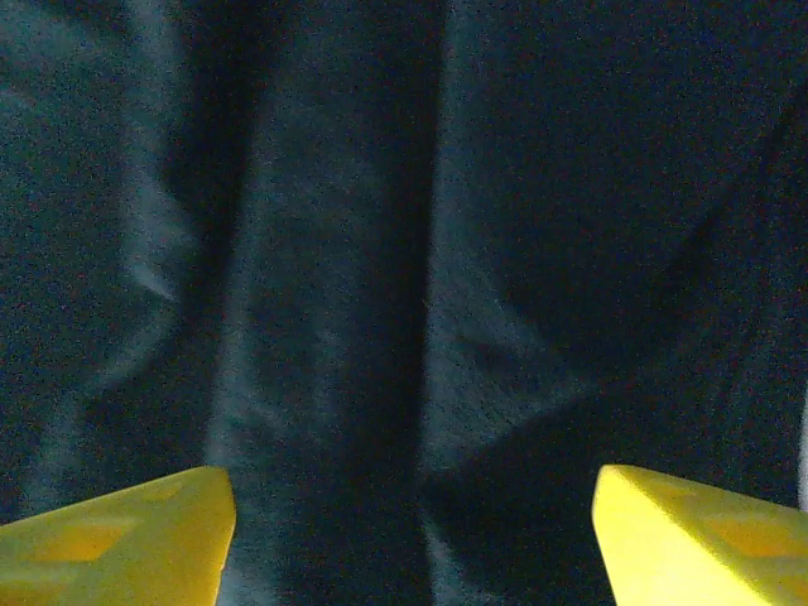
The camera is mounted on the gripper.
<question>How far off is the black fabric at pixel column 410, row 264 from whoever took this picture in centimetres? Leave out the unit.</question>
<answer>15.1</answer>
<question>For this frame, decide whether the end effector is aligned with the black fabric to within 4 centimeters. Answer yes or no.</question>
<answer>Yes.</answer>
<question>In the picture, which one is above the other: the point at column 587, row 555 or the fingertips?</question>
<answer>The fingertips.</answer>
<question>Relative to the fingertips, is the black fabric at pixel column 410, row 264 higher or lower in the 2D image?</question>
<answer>Higher.</answer>
